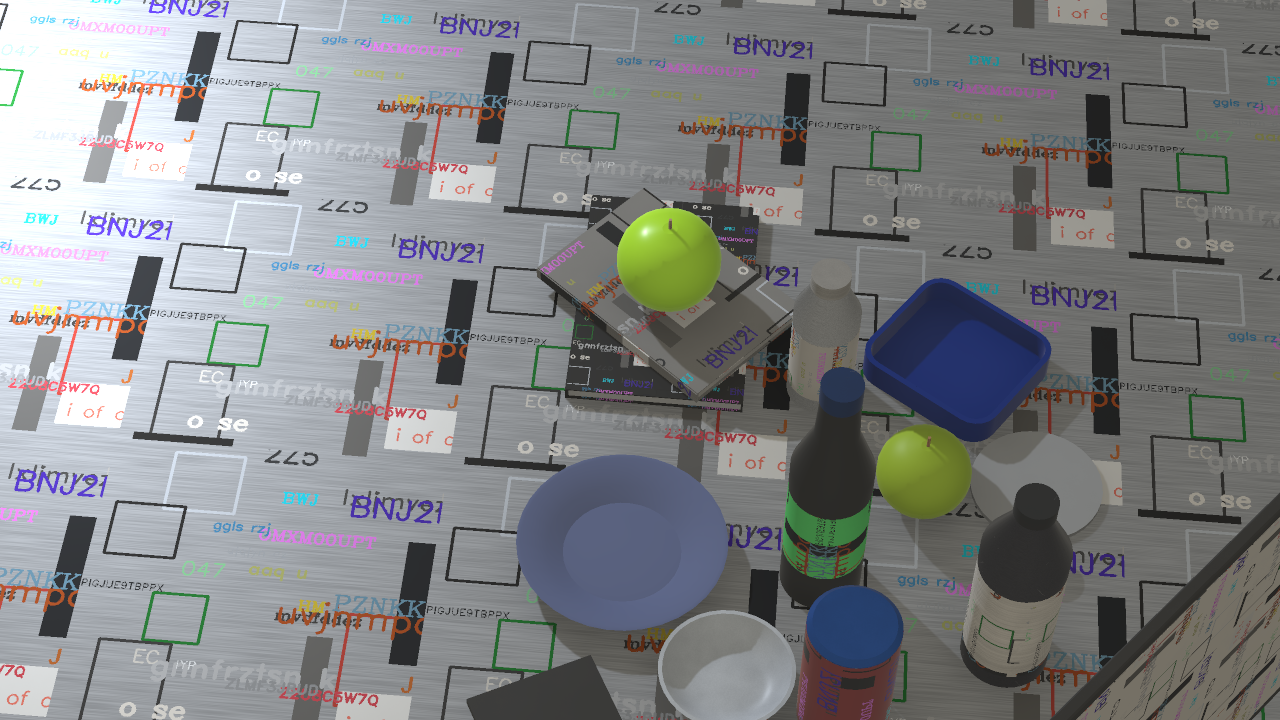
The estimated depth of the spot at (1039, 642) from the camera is 6.1 feet.
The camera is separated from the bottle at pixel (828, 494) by 6.0 feet.
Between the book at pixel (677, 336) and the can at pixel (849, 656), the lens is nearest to the can.
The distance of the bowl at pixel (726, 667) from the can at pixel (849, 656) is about 0.5 feet.
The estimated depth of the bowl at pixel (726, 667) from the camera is 6.3 feet.
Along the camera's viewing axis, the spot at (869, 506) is 6.2 feet out.
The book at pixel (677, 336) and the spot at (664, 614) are 0.8 feet apart.
